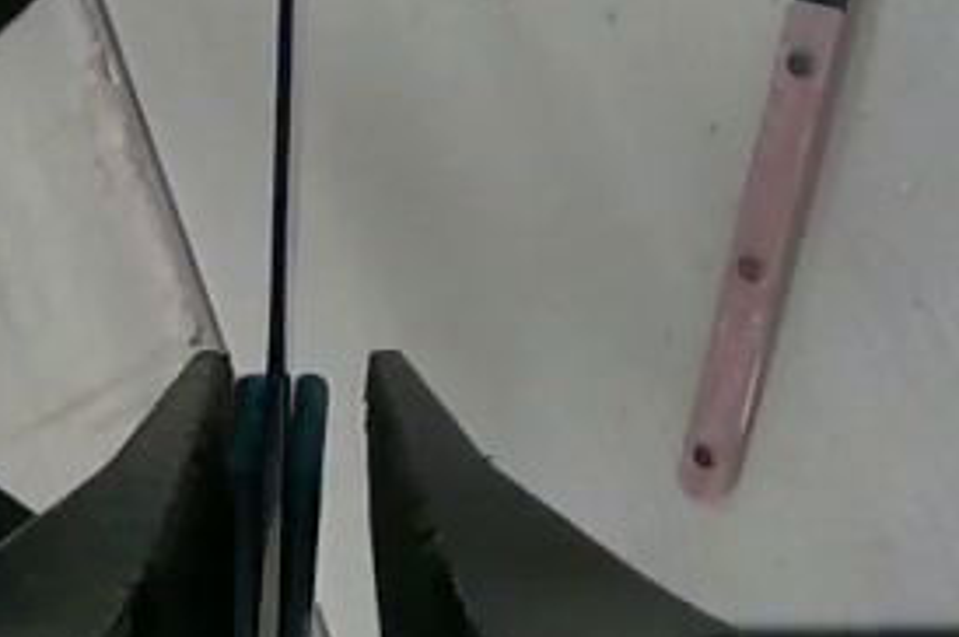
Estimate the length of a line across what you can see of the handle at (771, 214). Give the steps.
Physical size: about 11.4 cm
Opposite edges: (703, 497), (822, 7)
Size in the image = sqrt((822 - 703)^2 + (497 - 7)^2) = 504 px
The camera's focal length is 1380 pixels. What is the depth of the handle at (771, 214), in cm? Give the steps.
Depth = focal length * physical size / size in the image = 1380 * 11.4 / 504 = 31.2 cm
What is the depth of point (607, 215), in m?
0.331
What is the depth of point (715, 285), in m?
0.314
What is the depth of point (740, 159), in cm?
30.7
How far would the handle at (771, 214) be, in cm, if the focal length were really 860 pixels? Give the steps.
Depth = focal length * physical size / size in the image = 860 * 11.4 / 504 = 19.5 cm
